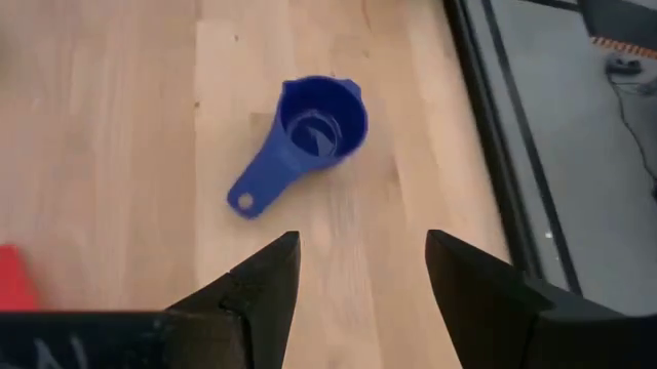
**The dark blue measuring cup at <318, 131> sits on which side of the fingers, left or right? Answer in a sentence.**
In the photo, the dark blue measuring cup at <318, 131> is found to the left of the gripper.

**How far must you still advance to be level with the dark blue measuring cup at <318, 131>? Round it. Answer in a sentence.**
In the pointing direction, the distance still to close between the jaws and the dark blue measuring cup at <318, 131> is 21 cm.

